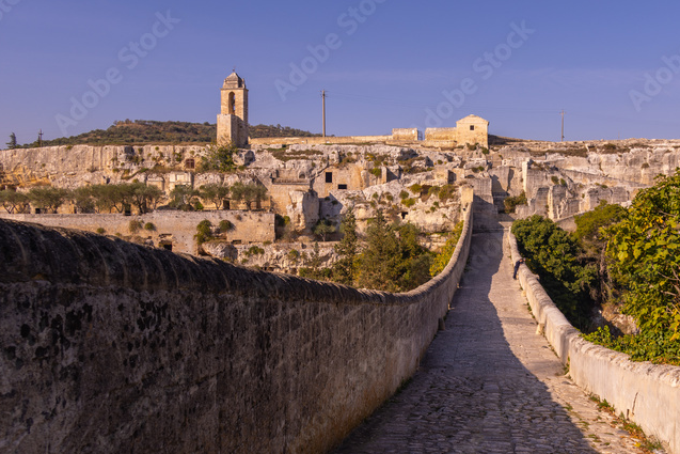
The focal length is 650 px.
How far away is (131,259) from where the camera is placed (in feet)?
8.71

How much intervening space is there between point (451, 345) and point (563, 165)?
56.8 m

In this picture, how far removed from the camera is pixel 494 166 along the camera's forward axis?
6018cm

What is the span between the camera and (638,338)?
674 cm

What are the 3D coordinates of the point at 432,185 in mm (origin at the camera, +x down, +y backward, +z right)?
(-3231, -50656, 7272)

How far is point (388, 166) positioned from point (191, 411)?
61.5 m

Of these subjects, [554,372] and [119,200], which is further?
[119,200]

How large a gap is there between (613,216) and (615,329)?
1217 cm

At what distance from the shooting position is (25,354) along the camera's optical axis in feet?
6.77

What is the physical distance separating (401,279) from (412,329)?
65.7 ft

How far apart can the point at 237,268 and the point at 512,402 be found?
5.52 meters

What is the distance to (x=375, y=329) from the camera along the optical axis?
23.9 ft

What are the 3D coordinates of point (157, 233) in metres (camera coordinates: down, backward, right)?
(0.52, -50.34, -13.52)

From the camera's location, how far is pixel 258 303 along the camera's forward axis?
12.6 ft

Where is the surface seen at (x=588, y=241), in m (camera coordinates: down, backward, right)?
(0.84, -36.18, 14.17)

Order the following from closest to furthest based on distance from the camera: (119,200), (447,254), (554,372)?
1. (554,372)
2. (447,254)
3. (119,200)

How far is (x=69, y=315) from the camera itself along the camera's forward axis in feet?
7.44

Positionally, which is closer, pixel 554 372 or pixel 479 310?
pixel 554 372

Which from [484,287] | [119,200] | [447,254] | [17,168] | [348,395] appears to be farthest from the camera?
[17,168]

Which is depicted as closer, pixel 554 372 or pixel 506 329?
pixel 554 372

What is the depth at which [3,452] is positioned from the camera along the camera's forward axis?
1.96 metres

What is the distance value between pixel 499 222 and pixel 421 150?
3012cm

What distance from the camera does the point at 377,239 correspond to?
1310 inches
